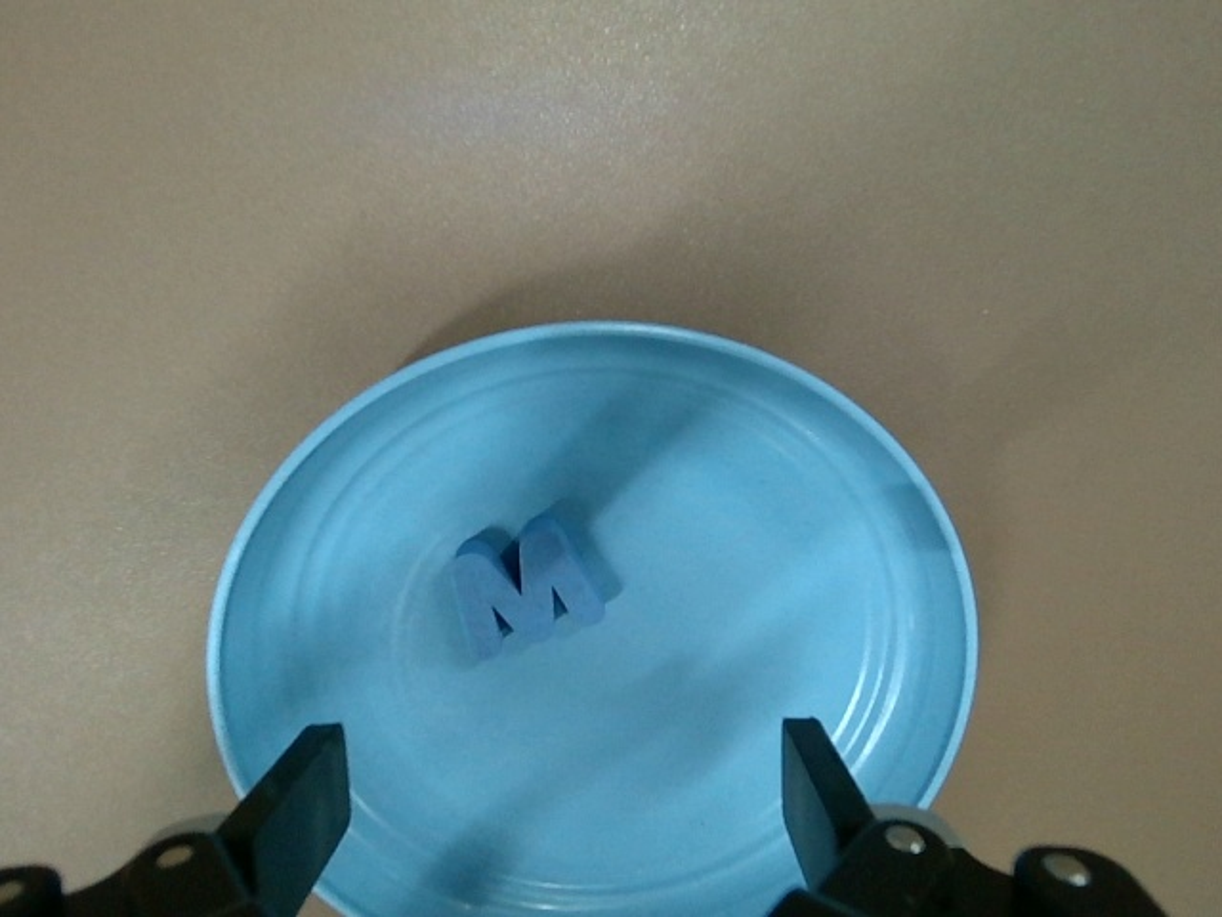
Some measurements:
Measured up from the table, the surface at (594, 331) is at 0.026 m.
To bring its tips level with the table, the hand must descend 0.049 m.
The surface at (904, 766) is 0.019 m above the table.
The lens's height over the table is 0.188 m.
